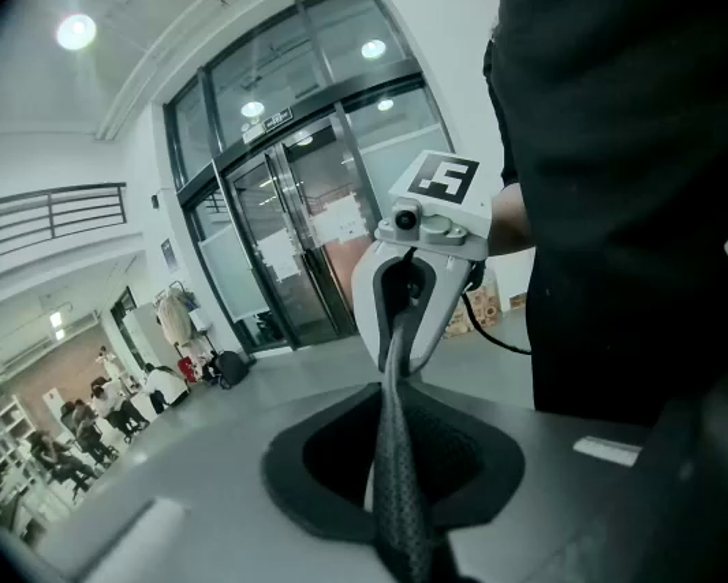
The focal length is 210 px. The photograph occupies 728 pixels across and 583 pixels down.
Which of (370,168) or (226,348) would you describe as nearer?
(370,168)

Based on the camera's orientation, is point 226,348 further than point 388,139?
Yes

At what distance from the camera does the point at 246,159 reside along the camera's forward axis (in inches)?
74.80

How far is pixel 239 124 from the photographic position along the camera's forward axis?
6.151 feet

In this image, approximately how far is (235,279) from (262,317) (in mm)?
606

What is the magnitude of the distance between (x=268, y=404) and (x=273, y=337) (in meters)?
1.146

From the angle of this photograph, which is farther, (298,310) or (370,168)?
(298,310)

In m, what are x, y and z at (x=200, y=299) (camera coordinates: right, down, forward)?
(-2.105, 0.116, 2.348)

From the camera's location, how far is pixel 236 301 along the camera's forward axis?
261.2 centimetres

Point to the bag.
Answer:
(395, 456)

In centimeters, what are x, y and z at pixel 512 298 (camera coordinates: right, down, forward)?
(132.4, 7.0, 157.9)

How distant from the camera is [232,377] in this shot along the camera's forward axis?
2251 mm

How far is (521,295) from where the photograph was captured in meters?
1.554

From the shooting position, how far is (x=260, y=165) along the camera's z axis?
6.265ft

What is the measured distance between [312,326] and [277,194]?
1.526 meters

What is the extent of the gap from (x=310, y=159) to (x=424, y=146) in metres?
1.084

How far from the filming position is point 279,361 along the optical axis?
2.476 metres

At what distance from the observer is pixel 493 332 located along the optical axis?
1.488 metres
